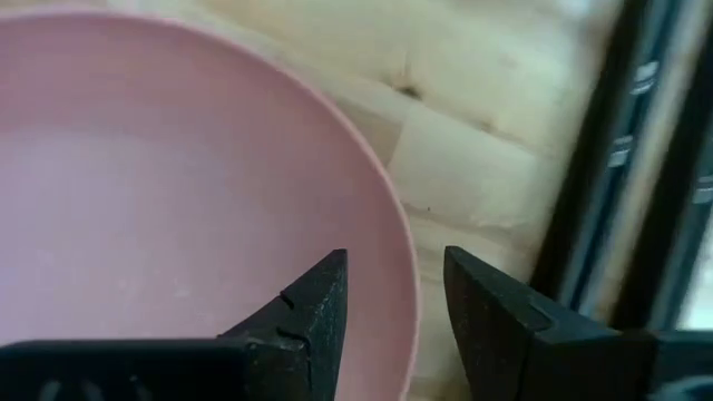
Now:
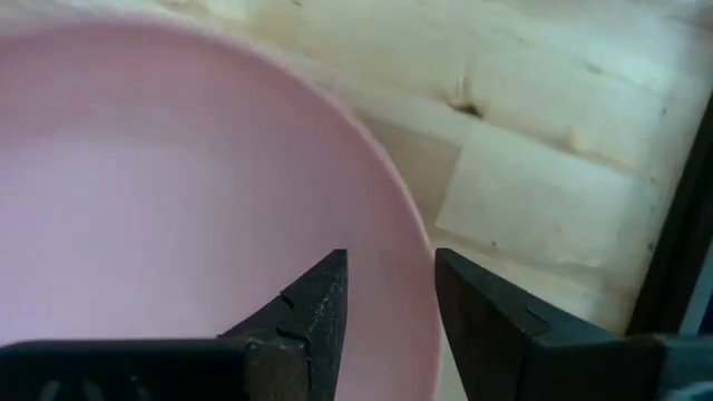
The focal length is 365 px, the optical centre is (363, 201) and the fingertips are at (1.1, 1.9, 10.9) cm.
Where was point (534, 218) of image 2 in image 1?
[462, 188]
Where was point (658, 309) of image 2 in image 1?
[554, 260]
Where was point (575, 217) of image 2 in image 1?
[494, 187]
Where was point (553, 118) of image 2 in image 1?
[478, 103]
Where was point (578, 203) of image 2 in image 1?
[497, 175]
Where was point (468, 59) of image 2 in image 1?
[410, 47]
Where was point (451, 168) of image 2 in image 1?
[394, 144]
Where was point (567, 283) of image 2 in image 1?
[487, 243]
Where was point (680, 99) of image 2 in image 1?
[570, 91]
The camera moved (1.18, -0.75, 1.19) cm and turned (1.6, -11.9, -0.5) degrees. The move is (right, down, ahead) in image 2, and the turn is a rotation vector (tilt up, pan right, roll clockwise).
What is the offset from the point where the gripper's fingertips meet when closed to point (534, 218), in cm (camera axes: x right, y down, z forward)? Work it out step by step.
Same point in image 1: (462, 188)
Lens distortion: small
Corrected for the turn = (462, 188) rotated by (-1.6, 11.9, 0.5) degrees = (550, 199)
Parallax in y = 199 - 218 = -19 px
Pixels from centre = 199 - 201 = -2 px
Depth = (focal length * move down - pixels from centre * move ahead) / parallax = (365 * (-0.75) - (-2) * 1.19) / (-19) = (-273.75 - (-2.38)) / (-19) = -271.37 / (-19) = 14.3 cm
Right of the camera = (x - centre x) * depth / focal length = (534 - 363) * 14.3 / 365 = 6.7 cm
Down from the camera = (y - centre y) * depth / focal length = (218 - 201) * 14.3 / 365 = 0.7 cm
From the fingertips = (right, down, depth) - fingertips = (6.7, 0.7, 14.3) - (1.1, 1.9, 10.9) = (5.6, -1.2, 3.4) cm
Between the fingers? no
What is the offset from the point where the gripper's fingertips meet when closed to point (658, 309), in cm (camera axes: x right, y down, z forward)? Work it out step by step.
Same point in image 1: (554, 260)
Lens distortion: small
Corrected for the turn = (554, 260) rotated by (-1.6, 11.9, 0.5) degrees = (665, 282)
Parallax in y = 282 - 309 = -27 px
Pixels from centre = 282 - 201 = 81 px
Depth = (focal length * move down - pixels from centre * move ahead) / parallax = (365 * (-0.75) - 81 * 1.19) / (-27) = (-273.75 - 96.39) / (-27) = -370.14 / (-27) = 13.7 cm
Right of the camera = (x - centre x) * depth / focal length = (658 - 363) * 13.7 / 365 = 11.1 cm
Down from the camera = (y - centre y) * depth / focal length = (309 - 201) * 13.7 / 365 = 4.1 cm
From the fingertips = (right, down, depth) - fingertips = (11.1, 4.1, 13.7) - (1.1, 1.9, 10.9) = (10.0, 2.2, 2.8) cm
Between the fingers? no
